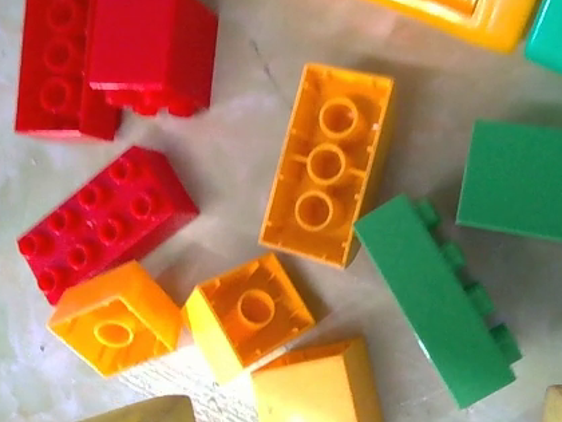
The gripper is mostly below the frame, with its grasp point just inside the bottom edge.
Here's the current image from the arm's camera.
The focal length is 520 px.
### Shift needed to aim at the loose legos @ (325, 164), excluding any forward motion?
1.3 centimetres to the left; 1.1 centimetres up

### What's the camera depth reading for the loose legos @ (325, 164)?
18.0 centimetres

